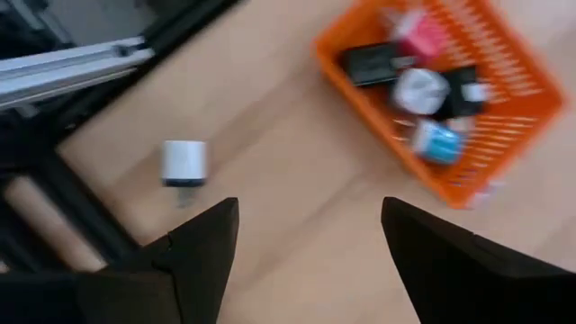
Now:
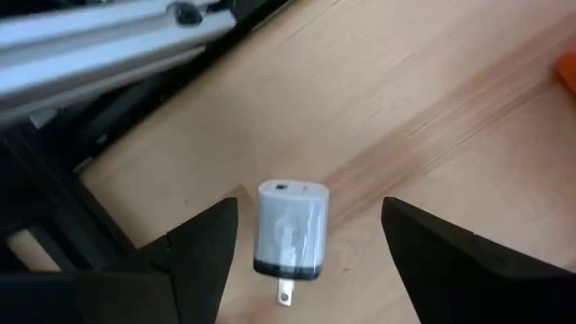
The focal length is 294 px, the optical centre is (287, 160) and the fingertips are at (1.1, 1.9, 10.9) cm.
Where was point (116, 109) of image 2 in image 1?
[80, 107]
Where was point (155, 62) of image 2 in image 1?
[104, 76]
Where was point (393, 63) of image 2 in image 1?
[239, 75]
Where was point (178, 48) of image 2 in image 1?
[119, 67]
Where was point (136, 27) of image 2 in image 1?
[91, 58]
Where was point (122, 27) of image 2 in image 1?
[82, 58]
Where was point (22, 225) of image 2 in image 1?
[16, 173]
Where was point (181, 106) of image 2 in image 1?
[119, 105]
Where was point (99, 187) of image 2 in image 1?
[71, 152]
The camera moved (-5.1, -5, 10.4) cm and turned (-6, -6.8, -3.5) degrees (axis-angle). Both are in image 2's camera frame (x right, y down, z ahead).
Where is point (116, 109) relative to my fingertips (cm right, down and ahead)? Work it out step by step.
In image 1: (80, 107)
Lens distortion: small
With the camera's turn undone = (80, 107) rotated by (6, 6.8, 3.5) degrees = (128, 68)
Disparity in y = 68 - 109 = -41 px
Pixels from centre = 68 - 160 = -92 px
Depth = (focal length * move down - pixels from centre * move ahead) / disparity = (294 * (-5) - (-92) * 10.4) / (-41) = (-1470 - (-956.8)) / (-41) = -513.2 / (-41) = 12.5 cm
Right of the camera = (x - centre x) * depth / focal length = (116 - 287) * 12.5 / 294 = -7.3 cm
Down from the camera = (y - centre y) * depth / focal length = (109 - 160) * 12.5 / 294 = -2.2 cm
From the fingertips = (right, down, depth) - fingertips = (-7.3, -2.2, 12.5) - (1.1, 1.9, 10.9) = (-8.4, -4.1, 1.6) cm
Is that point where the fingertips would close? no
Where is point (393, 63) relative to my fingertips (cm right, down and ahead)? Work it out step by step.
In image 1: (239, 75)
Lens distortion: small
With the camera's turn undone = (239, 75) rotated by (6, 6.8, 3.5) degrees = (280, 40)
Disparity in x = 280 - 393 = -113 px
Pixels from centre = 280 - 287 = -7 px
Depth = (focal length * move right - pixels from centre * move ahead) / disparity = (294 * (-5.1) - (-7) * 10.4) / (-113) = (-1499.4 - (-72.8)) / (-113) = -1426.6 / (-113) = 12.6 cm
Right of the camera = (x - centre x) * depth / focal length = (393 - 287) * 12.6 / 294 = 4.5 cm
Down from the camera = (y - centre y) * depth / focal length = (63 - 160) * 12.6 / 294 = -4.2 cm
From the fingertips = (right, down, depth) - fingertips = (4.5, -4.2, 12.6) - (1.1, 1.9, 10.9) = (3.4, -6.1, 1.7) cm
Is that point where the fingertips would close? no
